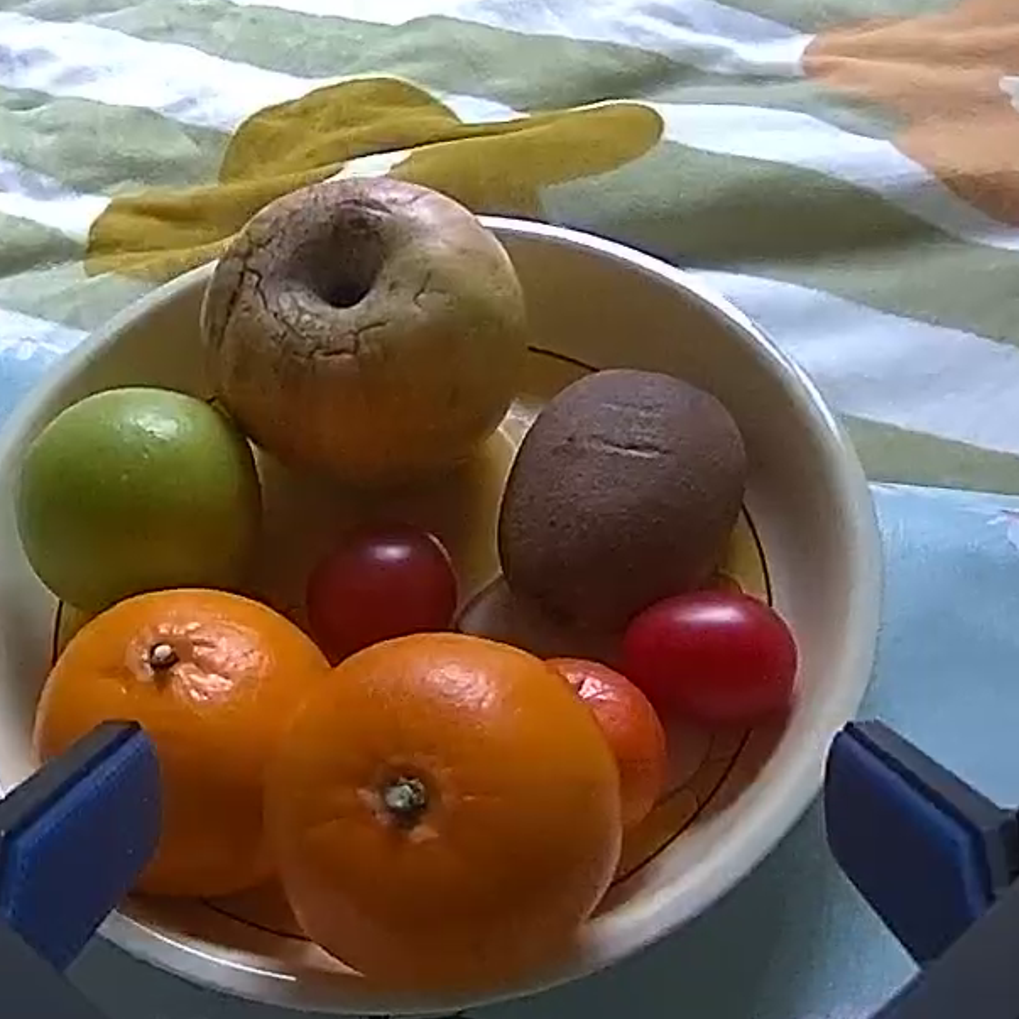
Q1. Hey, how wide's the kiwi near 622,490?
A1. approximately 4.8 cm

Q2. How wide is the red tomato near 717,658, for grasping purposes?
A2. approximately 3.5 cm

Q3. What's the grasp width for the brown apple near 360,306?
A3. approximately 7.0 cm

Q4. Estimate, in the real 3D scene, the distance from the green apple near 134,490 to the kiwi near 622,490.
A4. approximately 10.0 cm

